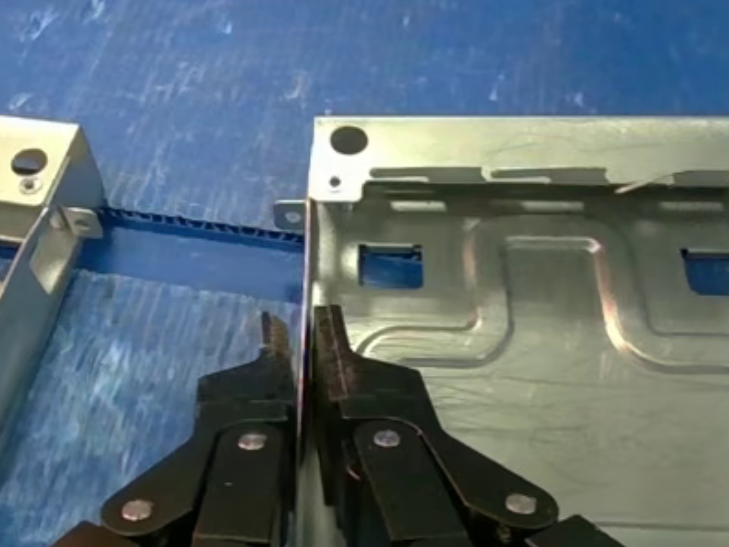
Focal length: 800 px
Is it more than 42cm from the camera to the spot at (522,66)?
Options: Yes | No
No
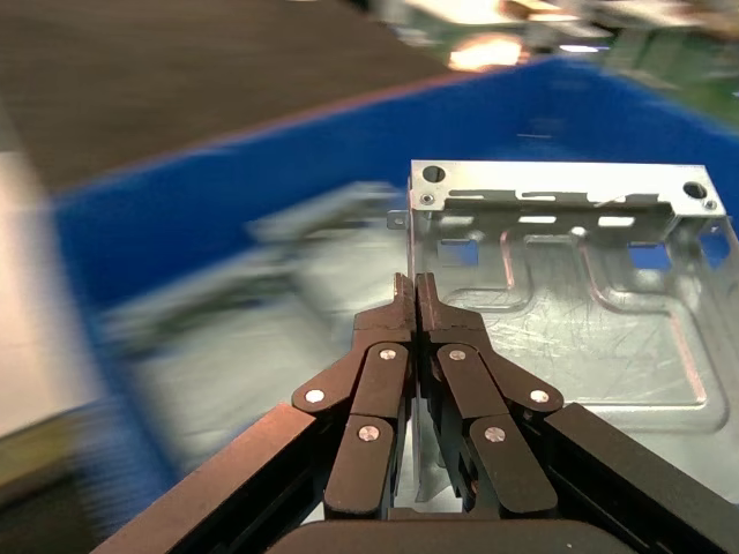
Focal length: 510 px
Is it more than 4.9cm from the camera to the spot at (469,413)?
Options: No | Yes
Yes
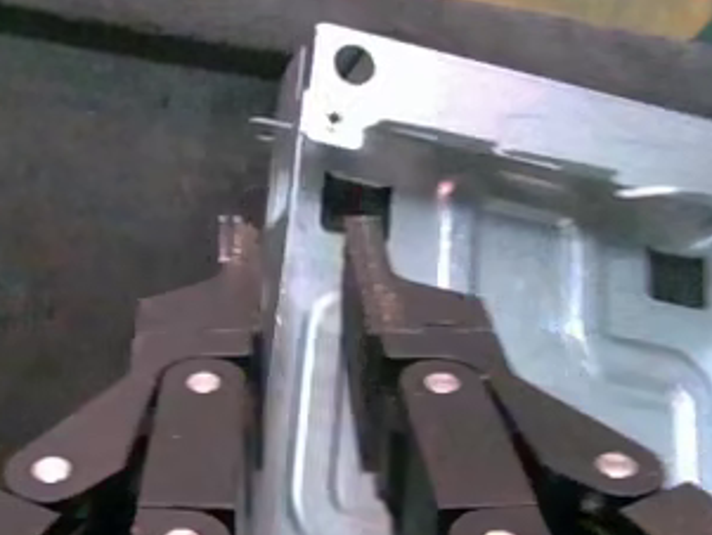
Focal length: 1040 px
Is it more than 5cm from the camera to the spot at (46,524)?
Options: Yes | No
Yes
